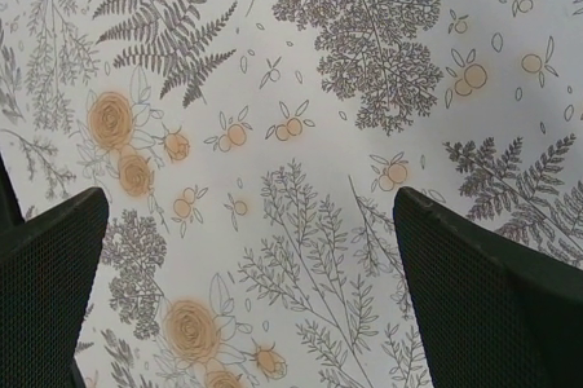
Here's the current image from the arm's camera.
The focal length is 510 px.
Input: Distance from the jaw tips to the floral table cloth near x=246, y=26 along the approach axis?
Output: 156 millimeters
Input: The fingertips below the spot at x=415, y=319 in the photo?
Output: no
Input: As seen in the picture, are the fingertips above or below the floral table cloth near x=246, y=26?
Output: below
